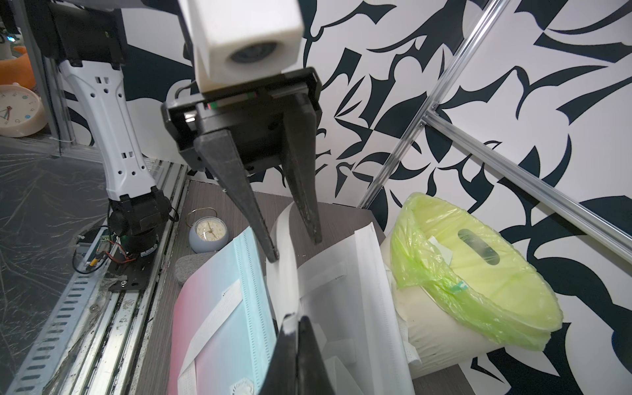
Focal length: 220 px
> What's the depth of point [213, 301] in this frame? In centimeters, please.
Close to 28.8 centimeters.
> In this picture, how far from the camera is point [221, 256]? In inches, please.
The camera is 12.3 inches from point [221, 256].
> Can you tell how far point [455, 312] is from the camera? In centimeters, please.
Maybe 30.3 centimeters.
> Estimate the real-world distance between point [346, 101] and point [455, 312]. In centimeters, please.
~59.0 centimeters
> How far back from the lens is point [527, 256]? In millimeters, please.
Looks like 500 millimeters.
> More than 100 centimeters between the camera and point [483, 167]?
nope
